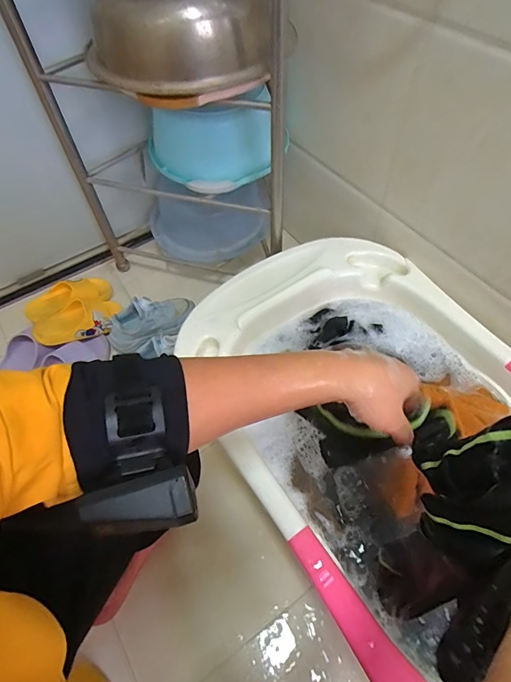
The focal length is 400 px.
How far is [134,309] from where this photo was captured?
91.9 cm

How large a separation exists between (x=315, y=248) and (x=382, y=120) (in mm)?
249

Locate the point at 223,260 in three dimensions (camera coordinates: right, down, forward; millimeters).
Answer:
(-80, -199, 985)

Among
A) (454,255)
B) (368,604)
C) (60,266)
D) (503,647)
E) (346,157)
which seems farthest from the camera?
(60,266)

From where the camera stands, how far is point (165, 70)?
1.810ft

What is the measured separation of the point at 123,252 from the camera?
1057 millimetres

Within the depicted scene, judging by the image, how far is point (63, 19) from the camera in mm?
810

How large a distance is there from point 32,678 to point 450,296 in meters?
0.744

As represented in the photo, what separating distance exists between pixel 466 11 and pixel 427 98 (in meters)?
0.127

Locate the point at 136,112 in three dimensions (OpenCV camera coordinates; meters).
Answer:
(-0.291, -0.558, 0.960)

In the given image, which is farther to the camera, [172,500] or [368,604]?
[368,604]

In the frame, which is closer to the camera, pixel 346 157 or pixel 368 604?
pixel 368 604

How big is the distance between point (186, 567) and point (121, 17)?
85.7cm

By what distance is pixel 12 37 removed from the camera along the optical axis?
0.596 meters

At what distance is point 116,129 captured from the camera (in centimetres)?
98.8

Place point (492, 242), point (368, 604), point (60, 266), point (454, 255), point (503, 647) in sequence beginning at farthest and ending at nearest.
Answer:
point (60, 266), point (454, 255), point (492, 242), point (368, 604), point (503, 647)

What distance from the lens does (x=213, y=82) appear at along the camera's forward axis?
0.558m

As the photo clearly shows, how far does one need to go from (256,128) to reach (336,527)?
0.675 meters

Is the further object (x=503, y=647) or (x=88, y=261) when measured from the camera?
(x=88, y=261)

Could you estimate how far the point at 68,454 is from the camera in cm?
25.5

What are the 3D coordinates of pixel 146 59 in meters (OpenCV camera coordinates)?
(-0.149, -0.383, 0.533)

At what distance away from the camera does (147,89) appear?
574 mm

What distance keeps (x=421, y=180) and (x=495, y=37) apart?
0.226 m
